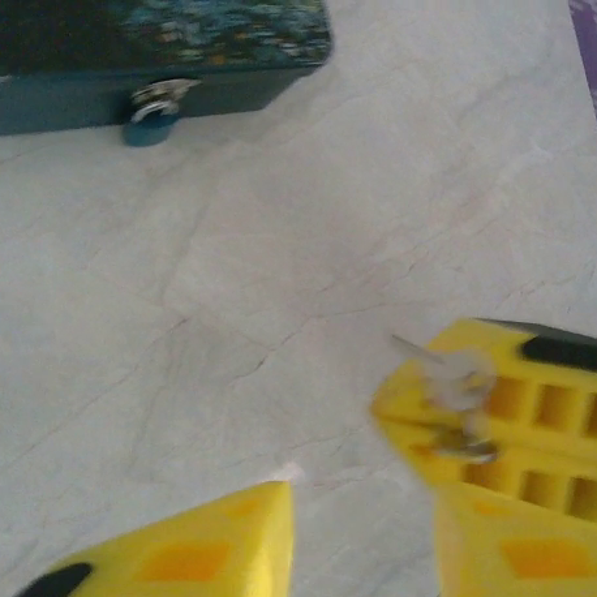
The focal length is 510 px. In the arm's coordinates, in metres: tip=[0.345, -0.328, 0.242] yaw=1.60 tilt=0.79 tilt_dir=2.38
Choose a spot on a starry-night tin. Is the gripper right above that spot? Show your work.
Starry-night tin: pixel (106, 39)
Where the gripper would land: (119, 404)
Error right in the image ~ -0.024 m
Error up in the image ~ 0.152 m
Image right, in the arm's axes = (cos(yaw), sin(yaw)) = (cos(1.60), sin(1.60)) = (-0.029, 1.000)
Image up, in the arm's axes = (-sin(yaw), cos(yaw)) = (-1.000, -0.029)
Move = error right * image right + error up * image up = -0.024 * (-0.029, 1.000) + 0.152 * (-1.000, -0.029) = (-0.151, -0.028) m
New position = tip + move = (0.345, -0.328) + (-0.151, -0.028) = (0.194, -0.356) m
Length of the move = sqrt((-0.151)**2 + (-0.028)**2) = 0.154 m
Lined up (within 0.02 m)? 0.154 >= 0.02, so no
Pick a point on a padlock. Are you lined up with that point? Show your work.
Padlock: pixel (150, 112)
Where the gripper would land: (119, 404)
Error right in the image ~ 0.004 m
Error up in the image ~ 0.146 m
Image right, in the arm's axes = (cos(yaw), sin(yaw)) = (cos(1.60), sin(1.60)) = (-0.029, 1.000)
Image up, in the arm's axes = (-sin(yaw), cos(yaw)) = (-1.000, -0.029)
Move = error right * image right + error up * image up = 0.004 * (-0.029, 1.000) + 0.146 * (-1.000, -0.029) = (-0.146, 0.000) m
New position = tip + move = (0.345, -0.328) + (-0.146, 0.000) = (0.199, -0.328) m
Length of the move = sqrt((-0.146)**2 + 0.000**2) = 0.146 m
Lined up (within 0.02 m)? 0.146 >= 0.02, so no
